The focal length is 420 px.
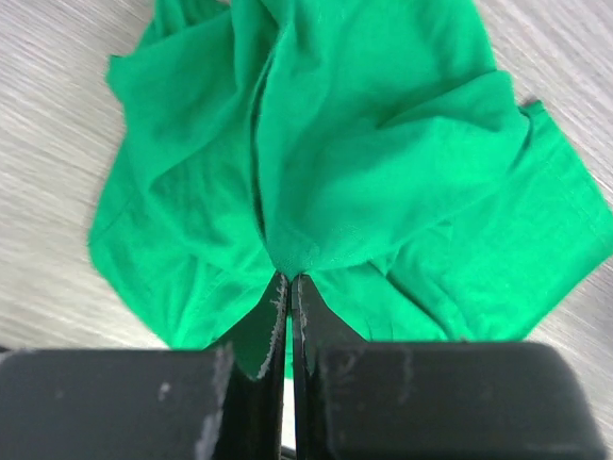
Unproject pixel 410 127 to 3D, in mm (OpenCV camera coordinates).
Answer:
(68, -67, 273)

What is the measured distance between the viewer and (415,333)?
320 mm

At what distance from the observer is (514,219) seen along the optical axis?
33.4 cm

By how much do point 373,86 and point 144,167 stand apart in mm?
157

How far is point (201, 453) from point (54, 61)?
271 millimetres

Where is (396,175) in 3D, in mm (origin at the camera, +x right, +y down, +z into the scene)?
(58, -35, 271)

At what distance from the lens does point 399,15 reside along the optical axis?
0.273 metres

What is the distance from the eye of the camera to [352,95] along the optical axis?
0.917 ft

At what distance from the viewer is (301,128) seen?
0.888 ft

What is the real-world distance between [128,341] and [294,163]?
173 mm

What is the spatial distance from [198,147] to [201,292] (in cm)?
9.8

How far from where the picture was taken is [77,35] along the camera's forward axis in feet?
0.766

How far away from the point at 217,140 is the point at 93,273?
123mm

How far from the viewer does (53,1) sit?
22.6cm

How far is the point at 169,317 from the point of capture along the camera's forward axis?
28.6 centimetres

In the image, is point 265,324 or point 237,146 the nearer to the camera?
point 265,324

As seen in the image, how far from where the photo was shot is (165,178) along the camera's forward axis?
0.251 meters

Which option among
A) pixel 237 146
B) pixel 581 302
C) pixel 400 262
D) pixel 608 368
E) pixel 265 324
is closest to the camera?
pixel 265 324

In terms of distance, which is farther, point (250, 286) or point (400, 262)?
point (400, 262)

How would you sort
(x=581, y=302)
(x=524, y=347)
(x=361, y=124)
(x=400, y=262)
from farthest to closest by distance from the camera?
1. (x=581, y=302)
2. (x=400, y=262)
3. (x=361, y=124)
4. (x=524, y=347)

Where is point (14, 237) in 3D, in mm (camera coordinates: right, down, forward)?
(-183, 5, 258)

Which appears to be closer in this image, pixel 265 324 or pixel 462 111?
pixel 265 324

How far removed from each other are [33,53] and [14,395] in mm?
264
